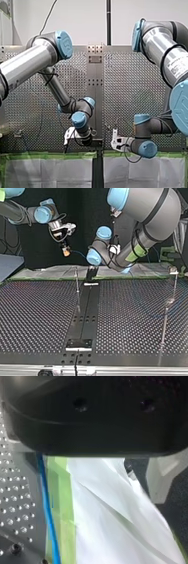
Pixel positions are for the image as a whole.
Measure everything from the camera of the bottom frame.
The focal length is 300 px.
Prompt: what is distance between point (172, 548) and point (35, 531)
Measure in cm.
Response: 45.2 centimeters.

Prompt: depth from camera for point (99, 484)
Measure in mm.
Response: 627 millimeters.

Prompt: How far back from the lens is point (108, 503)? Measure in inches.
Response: 23.3 inches.

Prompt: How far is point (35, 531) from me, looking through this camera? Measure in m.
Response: 0.359 meters.

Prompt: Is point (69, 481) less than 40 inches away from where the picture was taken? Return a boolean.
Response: True

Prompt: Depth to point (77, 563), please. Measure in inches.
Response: 15.1 inches.

